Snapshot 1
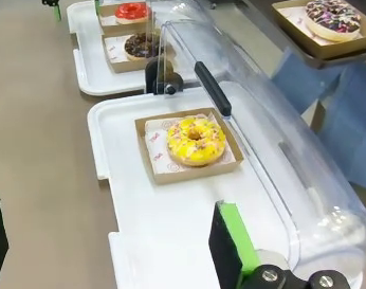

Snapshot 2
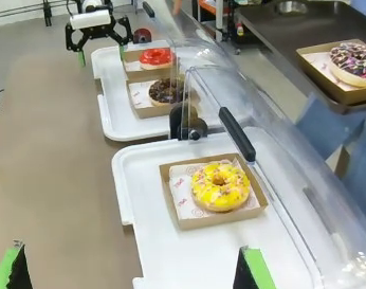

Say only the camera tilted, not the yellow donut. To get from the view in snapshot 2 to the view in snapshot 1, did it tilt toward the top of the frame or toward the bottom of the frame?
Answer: toward the bottom of the frame
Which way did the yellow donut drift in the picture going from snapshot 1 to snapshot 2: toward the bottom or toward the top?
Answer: toward the bottom
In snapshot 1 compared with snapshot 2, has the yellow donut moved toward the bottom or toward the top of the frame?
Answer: toward the top
